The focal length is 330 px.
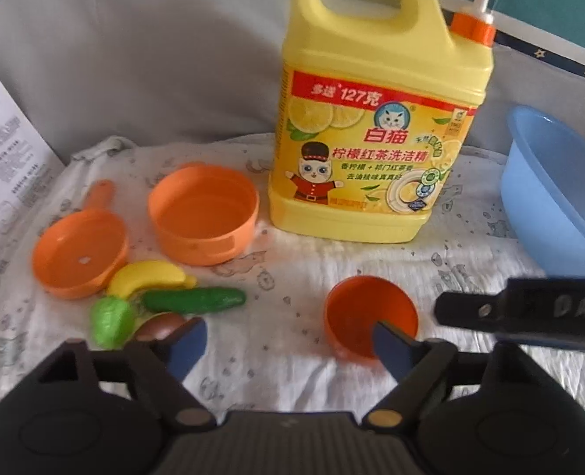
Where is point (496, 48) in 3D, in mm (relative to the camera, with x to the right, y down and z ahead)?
(256, -239, 298)

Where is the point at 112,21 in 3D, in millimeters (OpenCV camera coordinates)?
(-207, -252, 273)

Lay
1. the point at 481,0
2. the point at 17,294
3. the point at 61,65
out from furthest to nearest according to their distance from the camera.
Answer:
the point at 61,65 > the point at 17,294 > the point at 481,0

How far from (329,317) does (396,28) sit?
0.640ft

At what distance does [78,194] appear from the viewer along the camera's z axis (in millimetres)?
287

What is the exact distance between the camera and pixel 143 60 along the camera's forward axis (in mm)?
312

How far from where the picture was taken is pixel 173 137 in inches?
15.05

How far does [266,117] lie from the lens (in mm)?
367

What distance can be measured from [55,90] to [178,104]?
19.2cm

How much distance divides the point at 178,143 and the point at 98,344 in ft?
0.807

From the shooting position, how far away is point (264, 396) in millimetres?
192

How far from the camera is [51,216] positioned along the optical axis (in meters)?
0.266

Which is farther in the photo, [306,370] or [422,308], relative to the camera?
[422,308]

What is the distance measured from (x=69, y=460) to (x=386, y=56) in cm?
22.6

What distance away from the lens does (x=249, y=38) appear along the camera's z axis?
11.85 inches

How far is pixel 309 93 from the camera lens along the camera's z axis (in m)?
0.197

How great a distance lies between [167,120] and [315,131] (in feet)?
0.789

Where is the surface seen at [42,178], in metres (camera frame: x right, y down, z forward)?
(-0.351, -0.085, 0.354)

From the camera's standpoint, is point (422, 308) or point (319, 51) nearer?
point (319, 51)

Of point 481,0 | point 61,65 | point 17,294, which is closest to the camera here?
point 481,0

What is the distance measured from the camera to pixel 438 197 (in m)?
0.334

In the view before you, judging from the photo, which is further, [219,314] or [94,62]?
[94,62]

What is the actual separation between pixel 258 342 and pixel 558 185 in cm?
49.7
